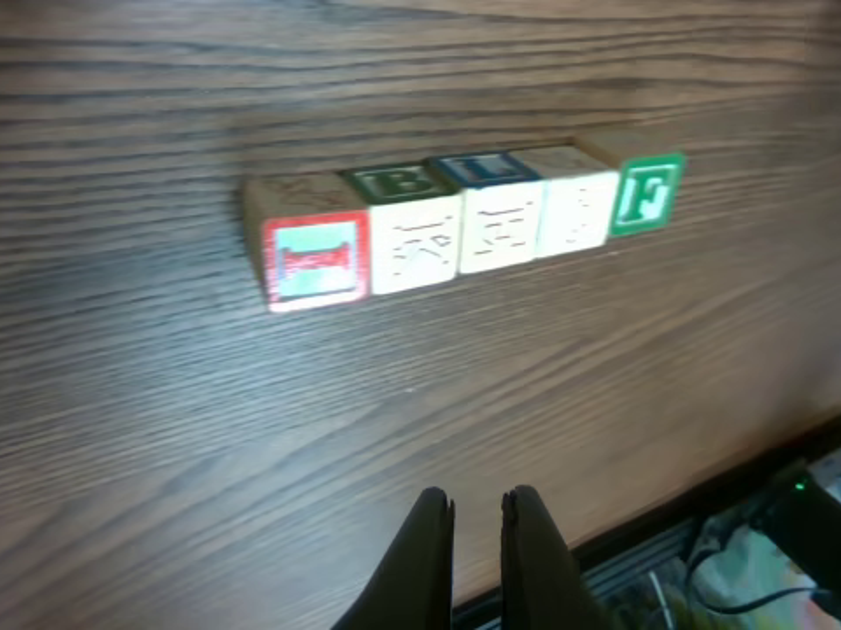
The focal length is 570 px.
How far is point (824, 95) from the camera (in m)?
0.276
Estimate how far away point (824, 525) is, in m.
0.433
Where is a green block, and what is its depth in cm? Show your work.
Pixel: (652, 174)
Opposite edges: (639, 232), (655, 156)
Size in pixels = sqrt((655 - 639)^2 + (232 - 156)^2) = 78 px
True size ≈ 2.9 cm
Depth = focal length * true size / size in pixels = 570 * 2.9 / 78 = 21.2 cm
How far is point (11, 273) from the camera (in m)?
0.153
